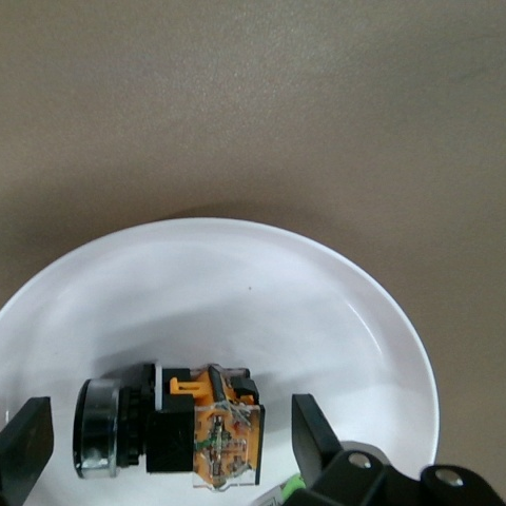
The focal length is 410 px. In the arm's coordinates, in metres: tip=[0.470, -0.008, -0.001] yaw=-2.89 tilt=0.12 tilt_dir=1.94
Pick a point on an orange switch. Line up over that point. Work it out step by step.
Orange switch: at (169, 434)
Where the gripper would land: (171, 403)
Error right in the picture ≈ 0.000 m
Error up in the picture ≈ 0.003 m
Picture right, in the arm's axes = (cos(yaw), sin(yaw)) = (cos(-2.89), sin(-2.89)) = (-0.969, -0.249)
Picture up, in the arm's axes = (-sin(yaw), cos(yaw)) = (0.249, -0.969)
Move = error right * picture right + error up * picture up = 0.000 * (-0.969, -0.249) + 0.003 * (0.249, -0.969) = (0.001, -0.003) m
Goal = tip + move = (0.470, -0.008) + (0.001, -0.003) = (0.471, -0.011) m
Length of the move = sqrt(0.001^2 + (-0.003)^2) = 0.003 m
Lined up already (within 0.02 m)? 0.003 < 0.02, so yes
